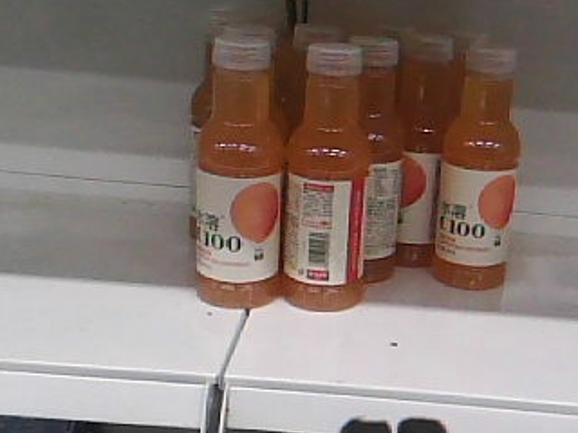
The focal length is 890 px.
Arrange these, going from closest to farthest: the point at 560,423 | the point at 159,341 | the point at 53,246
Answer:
the point at 560,423 → the point at 159,341 → the point at 53,246

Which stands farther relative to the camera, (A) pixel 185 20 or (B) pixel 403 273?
(A) pixel 185 20

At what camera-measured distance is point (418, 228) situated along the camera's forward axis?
76.4cm

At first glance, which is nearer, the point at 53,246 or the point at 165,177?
the point at 53,246

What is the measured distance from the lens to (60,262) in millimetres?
754

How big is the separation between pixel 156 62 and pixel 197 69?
39 mm

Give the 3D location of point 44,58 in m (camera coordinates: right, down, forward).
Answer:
(-0.227, -0.147, 0.886)

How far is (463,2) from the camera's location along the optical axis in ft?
2.70

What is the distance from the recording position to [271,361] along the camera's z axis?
2.000 feet

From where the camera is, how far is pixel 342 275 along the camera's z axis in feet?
2.22

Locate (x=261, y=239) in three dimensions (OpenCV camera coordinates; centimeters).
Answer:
(-2.1, 1.7, 66.9)

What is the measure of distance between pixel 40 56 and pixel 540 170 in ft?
1.60

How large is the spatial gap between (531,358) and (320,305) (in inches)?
6.44

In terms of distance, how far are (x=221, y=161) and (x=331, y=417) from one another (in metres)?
0.20

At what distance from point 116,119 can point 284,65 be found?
0.904ft

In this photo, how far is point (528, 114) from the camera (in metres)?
0.85

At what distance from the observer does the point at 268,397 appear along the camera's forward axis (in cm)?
58.1

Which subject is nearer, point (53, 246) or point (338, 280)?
point (338, 280)

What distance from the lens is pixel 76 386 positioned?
1.937ft

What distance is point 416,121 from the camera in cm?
74.4

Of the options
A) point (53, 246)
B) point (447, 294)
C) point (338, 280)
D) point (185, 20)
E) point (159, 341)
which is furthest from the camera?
point (185, 20)

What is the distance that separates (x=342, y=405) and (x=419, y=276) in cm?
20.6

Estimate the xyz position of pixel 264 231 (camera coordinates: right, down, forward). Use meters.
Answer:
(-0.018, 0.012, 0.669)
